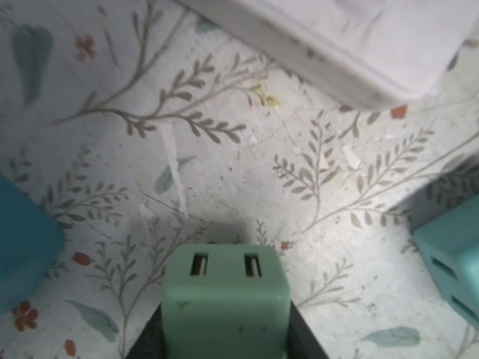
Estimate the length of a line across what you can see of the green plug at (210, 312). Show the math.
Real size ~ 3.9 cm
Endpoints: (161, 312), (289, 312)
Size in the image = 289 - 161 = 128 px
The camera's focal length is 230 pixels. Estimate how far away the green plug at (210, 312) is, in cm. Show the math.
Distance = focal length * real size / size in the image = 230 * 3.9 / 128 = 7.0 cm
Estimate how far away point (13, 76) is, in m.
0.104
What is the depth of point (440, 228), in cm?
8.8
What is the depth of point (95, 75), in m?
0.101
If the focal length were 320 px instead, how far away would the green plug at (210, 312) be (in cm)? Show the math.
Distance = focal length * real size / size in the image = 320 * 3.9 / 128 = 9.8 cm
